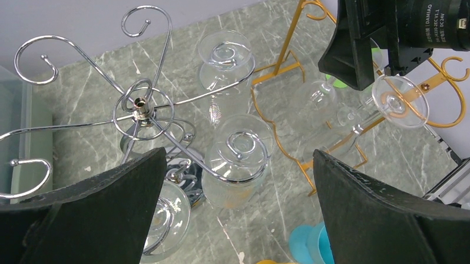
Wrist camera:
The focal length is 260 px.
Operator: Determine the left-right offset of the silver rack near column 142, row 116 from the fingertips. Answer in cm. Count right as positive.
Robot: -9.5
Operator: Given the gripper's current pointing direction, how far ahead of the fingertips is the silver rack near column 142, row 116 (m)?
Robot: 0.075
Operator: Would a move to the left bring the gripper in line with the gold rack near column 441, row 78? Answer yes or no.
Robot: no
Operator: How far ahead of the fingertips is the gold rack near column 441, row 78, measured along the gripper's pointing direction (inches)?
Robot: 6.5
